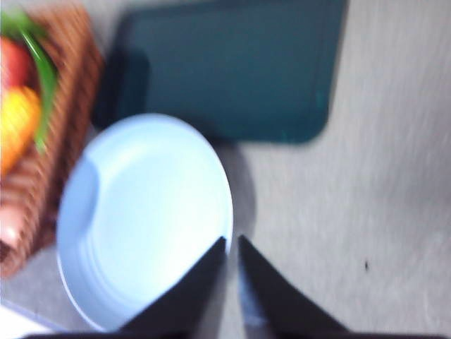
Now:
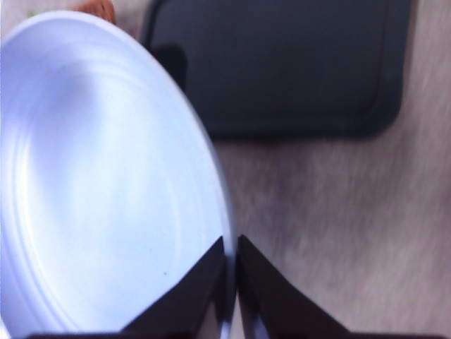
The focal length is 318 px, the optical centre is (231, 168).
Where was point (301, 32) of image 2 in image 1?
[255, 55]
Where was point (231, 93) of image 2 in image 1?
[194, 100]
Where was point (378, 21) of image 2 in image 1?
[313, 52]
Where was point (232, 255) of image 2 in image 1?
on the gripper
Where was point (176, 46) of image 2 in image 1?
[142, 54]
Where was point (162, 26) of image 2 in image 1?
[128, 34]
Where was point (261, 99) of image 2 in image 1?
[220, 107]
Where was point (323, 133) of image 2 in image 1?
[271, 137]
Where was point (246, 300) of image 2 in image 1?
on the gripper
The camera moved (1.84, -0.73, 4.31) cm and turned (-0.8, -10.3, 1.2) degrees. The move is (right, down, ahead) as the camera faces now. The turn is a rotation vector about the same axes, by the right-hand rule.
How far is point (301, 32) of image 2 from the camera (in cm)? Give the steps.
In image 1: (255, 55)
Lens distortion: small
Corrected for the turn = (255, 55) rotated by (0.8, 10.3, -1.2) degrees = (312, 45)
Disparity in y = 45 − 32 = 13 px
Pixels from centre = 45 − 168 = -123 px
Depth = (focal length × move down − pixels from centre × move ahead) ÷ disparity = (318 × (-0.73) − (-123) × 4.31) ÷ 13 = (-232.14 − (-530.13)) ÷ 13 = 297.99 ÷ 13 = 22.9 cm
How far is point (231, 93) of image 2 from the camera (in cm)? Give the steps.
In image 1: (194, 100)
Lens distortion: small
Corrected for the turn = (194, 100) rotated by (0.8, 10.3, -1.2) degrees = (250, 96)
Disparity in x = 250 − 231 = 19 px
Pixels from centre = 250 − 231 = 19 px
Depth = (focal length × move right − pixels from centre × move ahead) ÷ disparity = (318 × 1.84 − 19 × 4.31) ÷ 19 = (585.12 − 81.89) ÷ 19 = 503.23 ÷ 19 = 26.5 cm
